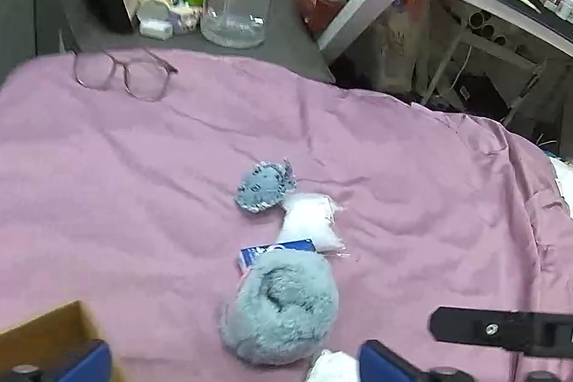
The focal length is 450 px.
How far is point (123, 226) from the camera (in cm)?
41.4
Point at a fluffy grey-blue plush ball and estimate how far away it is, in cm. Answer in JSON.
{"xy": [278, 306], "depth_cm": 33.0}
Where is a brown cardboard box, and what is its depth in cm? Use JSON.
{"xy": [44, 350], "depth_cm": 27.1}
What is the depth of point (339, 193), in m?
0.490
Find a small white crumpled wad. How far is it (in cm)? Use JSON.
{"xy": [330, 381], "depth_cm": 32.8}
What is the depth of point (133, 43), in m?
0.695
